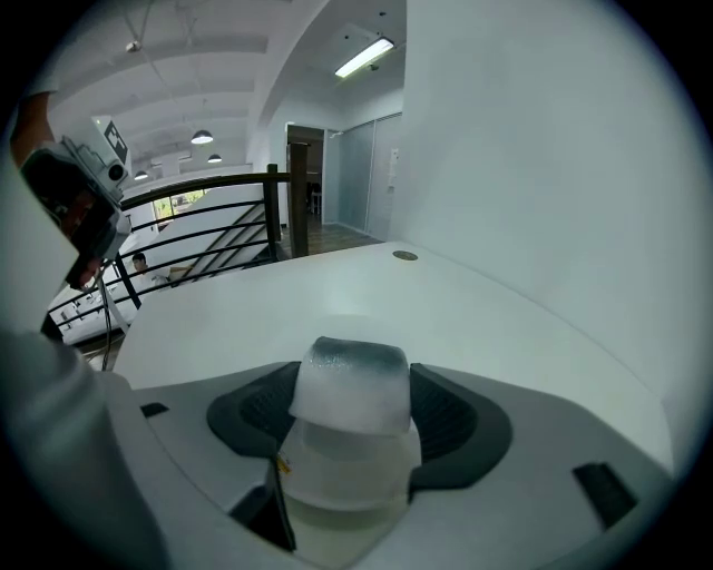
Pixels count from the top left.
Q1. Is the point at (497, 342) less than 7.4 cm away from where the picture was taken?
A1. nope

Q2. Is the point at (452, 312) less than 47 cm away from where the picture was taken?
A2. yep

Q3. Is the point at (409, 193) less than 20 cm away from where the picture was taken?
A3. nope

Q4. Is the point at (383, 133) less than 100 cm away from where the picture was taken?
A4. nope

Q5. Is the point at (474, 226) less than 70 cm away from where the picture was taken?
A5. yep

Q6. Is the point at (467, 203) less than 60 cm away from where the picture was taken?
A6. yep

